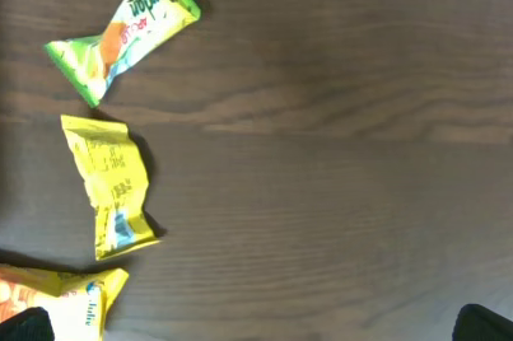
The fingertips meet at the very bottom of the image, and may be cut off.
In the pointing direction, the distance still to close between the jaws and the yellow packet at x=0, y=289 is 15.8 centimeters.
The left/right displacement of the yellow packet at x=0, y=289 relative to the tool tip is 17.3 centimeters left.
